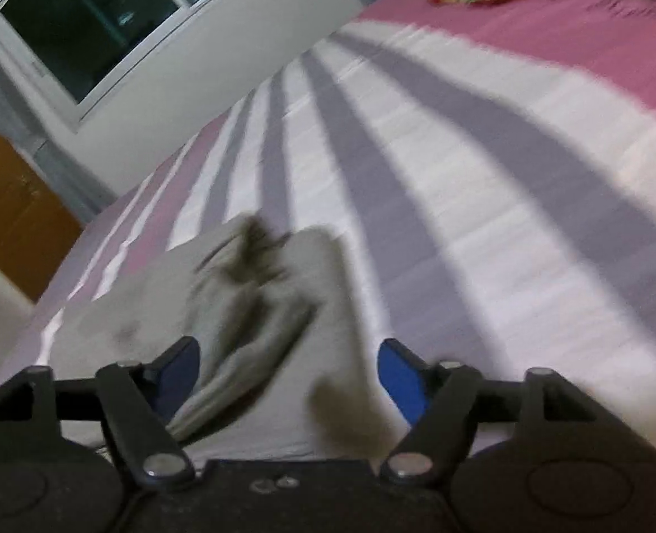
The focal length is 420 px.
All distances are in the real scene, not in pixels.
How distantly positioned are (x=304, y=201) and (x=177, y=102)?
5.444 ft

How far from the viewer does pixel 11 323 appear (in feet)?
6.168

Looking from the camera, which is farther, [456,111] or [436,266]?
[456,111]

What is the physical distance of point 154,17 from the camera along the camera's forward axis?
1524mm

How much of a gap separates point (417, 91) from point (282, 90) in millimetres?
503

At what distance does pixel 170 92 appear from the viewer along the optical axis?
1.692 m

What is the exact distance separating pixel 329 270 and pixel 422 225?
0.213 ft

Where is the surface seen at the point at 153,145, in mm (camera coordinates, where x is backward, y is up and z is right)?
(-1797, 580, -834)

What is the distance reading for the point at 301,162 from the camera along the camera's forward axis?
0.446m

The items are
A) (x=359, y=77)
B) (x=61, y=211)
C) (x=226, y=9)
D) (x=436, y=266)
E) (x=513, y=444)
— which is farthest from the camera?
(x=61, y=211)

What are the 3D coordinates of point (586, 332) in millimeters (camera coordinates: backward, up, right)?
(-143, -28, 106)

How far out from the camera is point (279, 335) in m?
0.213

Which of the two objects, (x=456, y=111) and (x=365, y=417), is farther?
(x=456, y=111)

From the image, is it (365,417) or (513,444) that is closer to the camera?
(513,444)

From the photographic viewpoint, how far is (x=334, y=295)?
0.776 feet

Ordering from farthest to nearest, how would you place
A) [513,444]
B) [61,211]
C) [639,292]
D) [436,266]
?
[61,211]
[436,266]
[639,292]
[513,444]

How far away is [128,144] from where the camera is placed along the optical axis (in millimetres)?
1769

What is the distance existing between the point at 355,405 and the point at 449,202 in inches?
5.58

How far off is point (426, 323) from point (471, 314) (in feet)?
0.077

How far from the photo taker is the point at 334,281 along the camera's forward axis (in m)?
0.248

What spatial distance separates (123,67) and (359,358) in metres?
1.958

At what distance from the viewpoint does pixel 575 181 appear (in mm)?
196

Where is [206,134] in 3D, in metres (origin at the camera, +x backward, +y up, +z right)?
(-1.051, 0.361, -0.328)
